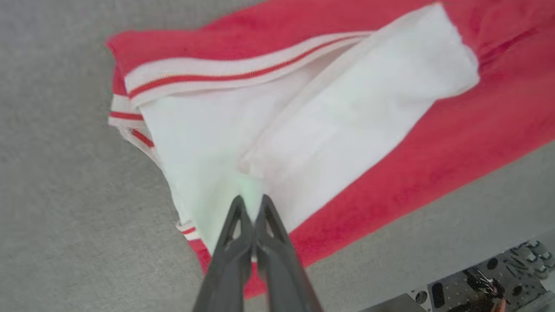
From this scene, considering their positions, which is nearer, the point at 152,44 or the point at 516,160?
the point at 152,44

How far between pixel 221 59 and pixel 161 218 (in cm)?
12.0

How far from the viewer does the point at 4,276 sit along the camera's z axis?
0.188 metres

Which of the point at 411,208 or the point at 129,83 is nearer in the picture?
the point at 129,83

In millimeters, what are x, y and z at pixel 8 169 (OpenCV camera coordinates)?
(-195, 9, 175)

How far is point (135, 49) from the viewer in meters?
0.151

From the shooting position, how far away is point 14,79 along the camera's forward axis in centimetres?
16.7

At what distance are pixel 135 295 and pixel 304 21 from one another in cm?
24.1

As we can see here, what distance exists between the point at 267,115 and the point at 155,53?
75mm

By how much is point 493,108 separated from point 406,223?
0.106 m

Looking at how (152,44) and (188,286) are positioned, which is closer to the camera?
(152,44)

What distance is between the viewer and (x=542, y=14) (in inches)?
7.76

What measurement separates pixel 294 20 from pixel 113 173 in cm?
16.0

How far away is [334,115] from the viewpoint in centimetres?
17.2

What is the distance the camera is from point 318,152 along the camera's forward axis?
6.71 inches

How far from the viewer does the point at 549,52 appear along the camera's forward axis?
7.91 inches

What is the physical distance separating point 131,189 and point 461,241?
0.886 ft

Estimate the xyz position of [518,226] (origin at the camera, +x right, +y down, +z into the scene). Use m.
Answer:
(0.211, 0.062, 0.244)

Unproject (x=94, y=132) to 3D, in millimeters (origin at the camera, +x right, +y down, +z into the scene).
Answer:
(-126, -16, 176)

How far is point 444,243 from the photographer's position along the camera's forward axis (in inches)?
9.29

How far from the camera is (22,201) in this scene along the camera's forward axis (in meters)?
0.179
